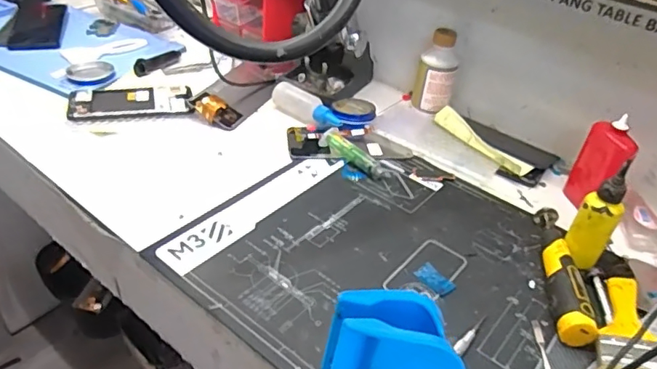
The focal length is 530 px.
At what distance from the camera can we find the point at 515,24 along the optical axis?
2.150 feet

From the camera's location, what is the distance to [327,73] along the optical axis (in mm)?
760

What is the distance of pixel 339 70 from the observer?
2.516ft

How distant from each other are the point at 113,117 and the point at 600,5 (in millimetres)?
584

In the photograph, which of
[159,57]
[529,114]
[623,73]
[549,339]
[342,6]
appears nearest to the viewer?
[342,6]

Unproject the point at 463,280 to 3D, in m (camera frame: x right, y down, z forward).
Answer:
(0.128, 0.092, 0.501)

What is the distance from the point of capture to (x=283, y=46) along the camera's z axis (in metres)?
0.39

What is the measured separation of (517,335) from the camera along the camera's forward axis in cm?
45.7

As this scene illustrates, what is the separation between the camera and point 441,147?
0.67m

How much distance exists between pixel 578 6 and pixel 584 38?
1.51 inches

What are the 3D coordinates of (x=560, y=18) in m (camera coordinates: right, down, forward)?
(0.273, -0.195, 0.618)

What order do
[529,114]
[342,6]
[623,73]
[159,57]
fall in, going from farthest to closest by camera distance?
1. [159,57]
2. [529,114]
3. [623,73]
4. [342,6]

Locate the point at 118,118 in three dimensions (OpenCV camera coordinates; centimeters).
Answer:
(-26.1, -8.3, 65.4)

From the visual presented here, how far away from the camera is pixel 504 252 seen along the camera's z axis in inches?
21.25

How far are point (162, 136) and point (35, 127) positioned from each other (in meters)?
0.15

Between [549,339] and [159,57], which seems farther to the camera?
[159,57]

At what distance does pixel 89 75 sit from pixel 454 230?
52.8 cm

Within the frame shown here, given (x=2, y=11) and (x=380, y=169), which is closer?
(x=380, y=169)

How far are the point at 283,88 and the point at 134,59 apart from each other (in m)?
0.24

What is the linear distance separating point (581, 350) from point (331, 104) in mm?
417

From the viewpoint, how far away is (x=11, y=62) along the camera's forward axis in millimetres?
740

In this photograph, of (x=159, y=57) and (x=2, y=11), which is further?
(x=2, y=11)

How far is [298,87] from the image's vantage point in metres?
0.71
